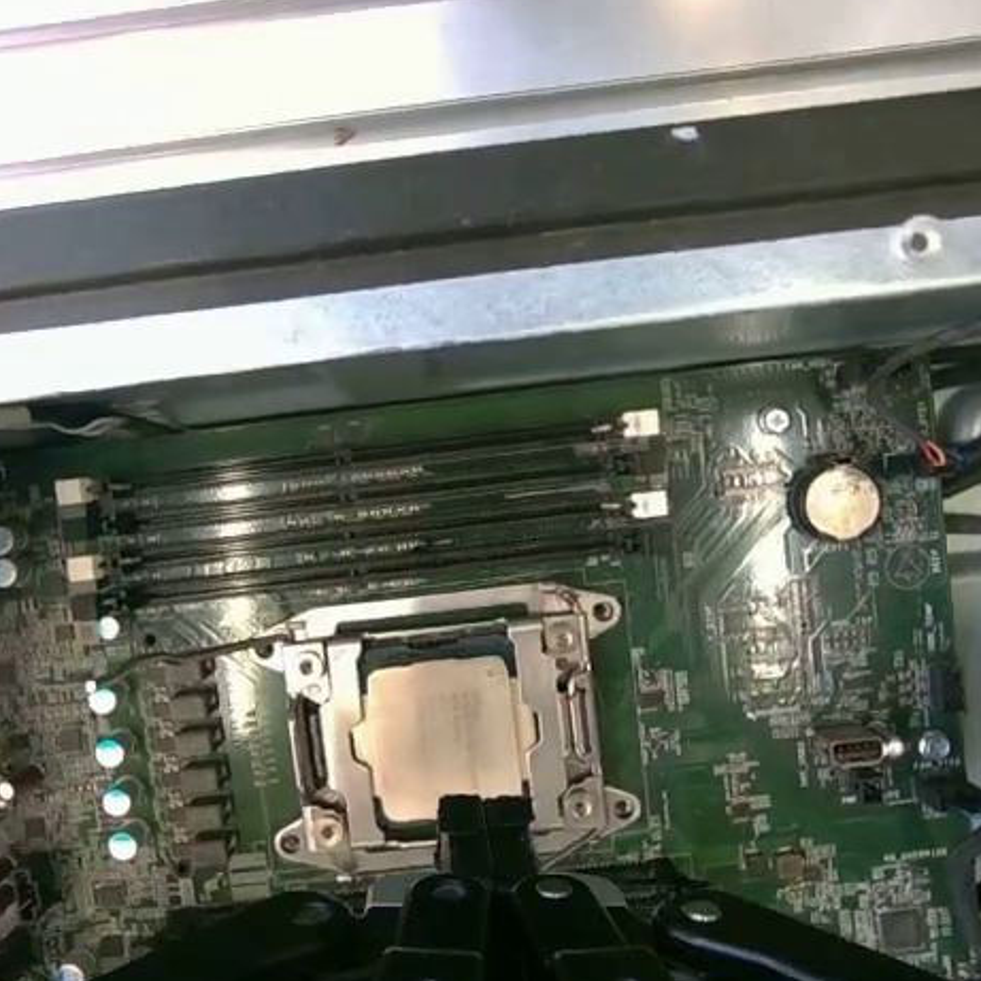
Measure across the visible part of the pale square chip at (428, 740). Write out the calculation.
Real span ≈ 4.8 cm
Endpoints: (356, 752), (532, 724)
Span in pixels = √((532 − 356)² + (752 − 724)²) = 178 px
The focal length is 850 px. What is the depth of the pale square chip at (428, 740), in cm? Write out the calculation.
Distance = focal length × real span ÷ span in pixels = 850 × 4.8 ÷ 178 = 22.9 cm
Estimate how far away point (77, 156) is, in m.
0.251
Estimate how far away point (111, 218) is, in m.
0.082
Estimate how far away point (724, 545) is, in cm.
23.1
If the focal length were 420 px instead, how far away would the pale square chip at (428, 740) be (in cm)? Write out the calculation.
Distance = focal length × real span ÷ span in pixels = 420 × 4.8 ÷ 178 = 11.3 cm
